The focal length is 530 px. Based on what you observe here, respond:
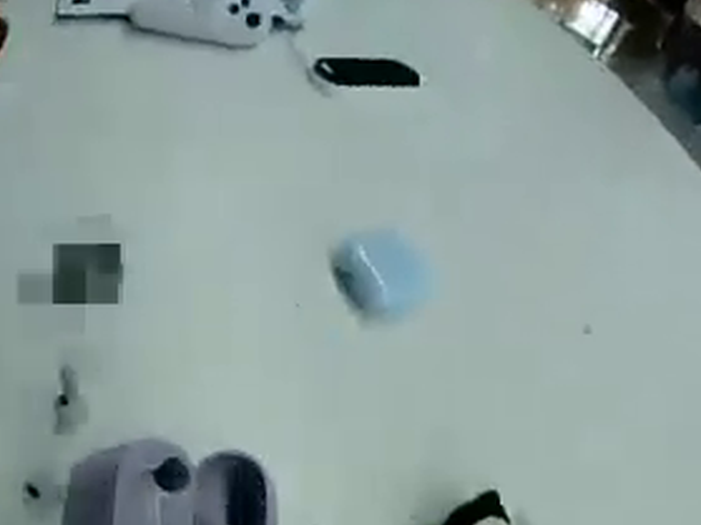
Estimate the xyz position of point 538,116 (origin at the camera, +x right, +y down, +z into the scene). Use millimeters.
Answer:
(234, -179, 607)

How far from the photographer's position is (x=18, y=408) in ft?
0.65

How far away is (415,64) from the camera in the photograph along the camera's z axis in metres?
0.58

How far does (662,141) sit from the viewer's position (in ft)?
2.58

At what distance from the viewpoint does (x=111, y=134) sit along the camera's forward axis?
0.34 meters

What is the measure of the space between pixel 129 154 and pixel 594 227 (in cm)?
41.6

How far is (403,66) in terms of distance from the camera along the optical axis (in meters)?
0.52

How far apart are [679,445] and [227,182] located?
15.31 inches

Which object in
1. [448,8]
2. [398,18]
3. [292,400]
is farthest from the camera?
[448,8]

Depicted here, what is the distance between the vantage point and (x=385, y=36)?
60.4cm

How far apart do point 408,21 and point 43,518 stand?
2.287ft

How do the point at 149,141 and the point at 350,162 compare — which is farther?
the point at 350,162

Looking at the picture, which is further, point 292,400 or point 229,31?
point 229,31

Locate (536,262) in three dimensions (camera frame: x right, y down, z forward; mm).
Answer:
(148, -1, 405)

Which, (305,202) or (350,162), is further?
(350,162)

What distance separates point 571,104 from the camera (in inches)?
27.31

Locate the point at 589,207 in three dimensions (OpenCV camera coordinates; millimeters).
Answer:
(245, -59, 503)

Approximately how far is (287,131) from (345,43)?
210 millimetres

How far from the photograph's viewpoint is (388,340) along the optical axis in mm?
301

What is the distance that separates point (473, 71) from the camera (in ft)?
2.06

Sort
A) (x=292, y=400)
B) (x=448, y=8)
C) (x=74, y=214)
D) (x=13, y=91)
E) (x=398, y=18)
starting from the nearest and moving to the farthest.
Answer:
(x=292, y=400) < (x=74, y=214) < (x=13, y=91) < (x=398, y=18) < (x=448, y=8)

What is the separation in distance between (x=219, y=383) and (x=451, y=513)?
127 millimetres

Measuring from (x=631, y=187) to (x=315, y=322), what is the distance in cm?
49.2
